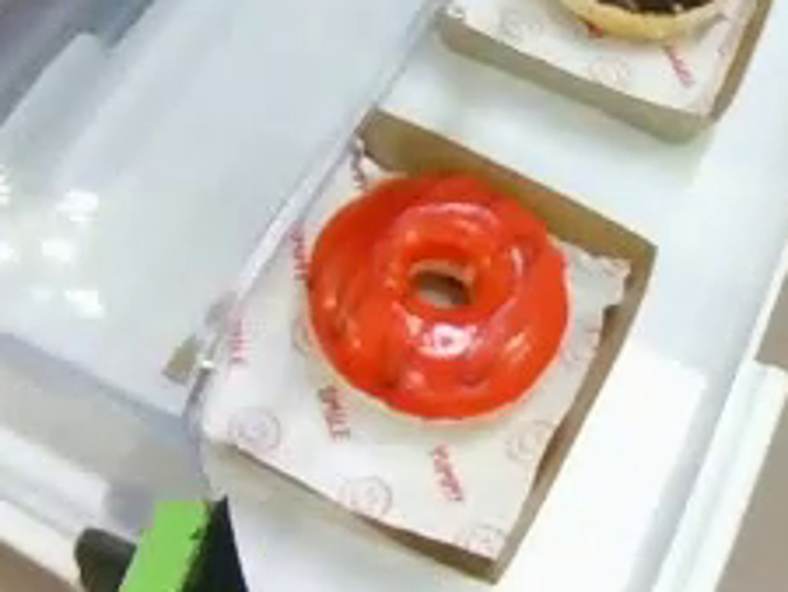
Determine whether the donut at 432,281 is narrower than 46 millimeters.
[a] No
[b] Yes
[a]
At what distance from the camera does the donut at 432,281 appear?
[a] 1409 millimeters
[b] 2504 millimeters
[c] 793 millimeters
[d] 446 millimeters
[d]
